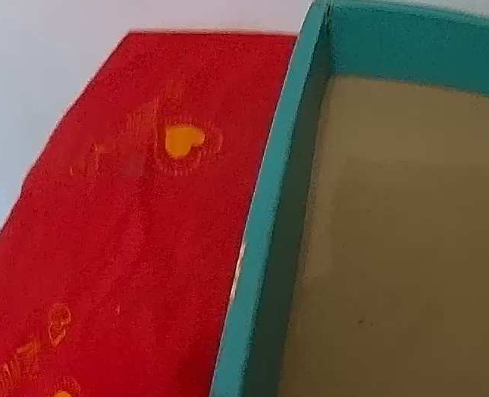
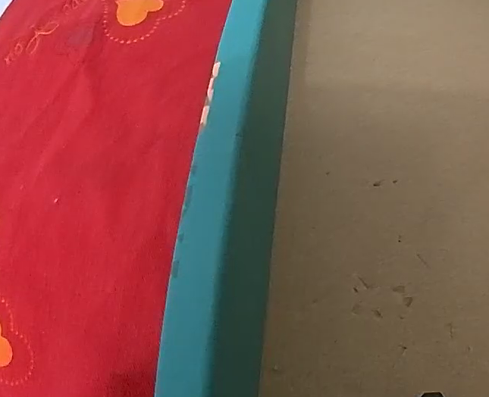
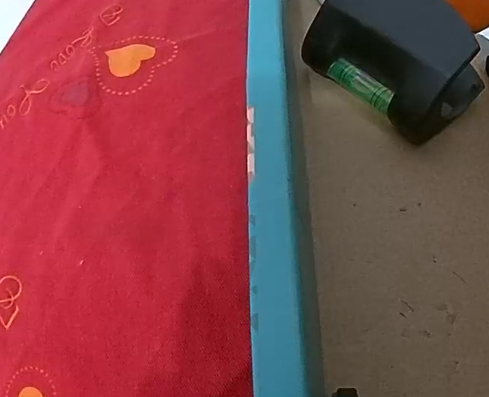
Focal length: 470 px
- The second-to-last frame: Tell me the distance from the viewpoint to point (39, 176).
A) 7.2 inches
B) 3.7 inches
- A) 7.2 inches
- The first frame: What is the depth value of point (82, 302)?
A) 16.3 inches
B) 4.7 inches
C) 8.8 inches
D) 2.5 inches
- C) 8.8 inches
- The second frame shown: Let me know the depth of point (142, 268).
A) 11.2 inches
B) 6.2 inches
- B) 6.2 inches
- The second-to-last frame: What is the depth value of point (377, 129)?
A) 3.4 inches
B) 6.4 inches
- B) 6.4 inches
